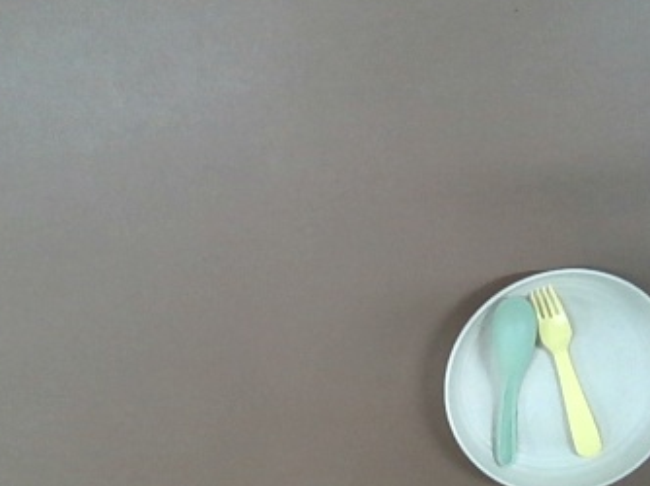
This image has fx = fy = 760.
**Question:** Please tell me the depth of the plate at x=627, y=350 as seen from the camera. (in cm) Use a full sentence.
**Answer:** From where the picture was taken, the plate at x=627, y=350 is about 64 cm away.

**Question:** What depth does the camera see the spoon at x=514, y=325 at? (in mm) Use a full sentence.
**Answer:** The range from the camera to the spoon at x=514, y=325 is 610 mm.

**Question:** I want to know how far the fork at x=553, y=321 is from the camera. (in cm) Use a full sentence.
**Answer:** Looking through the camera, the fork at x=553, y=321 is about 62 cm away.

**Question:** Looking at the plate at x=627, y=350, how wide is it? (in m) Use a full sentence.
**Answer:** The width of the plate at x=627, y=350 is 0.20 m.

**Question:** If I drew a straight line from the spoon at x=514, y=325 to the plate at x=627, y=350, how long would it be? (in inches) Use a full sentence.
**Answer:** From the spoon at x=514, y=325 to the plate at x=627, y=350 it is 4 in.

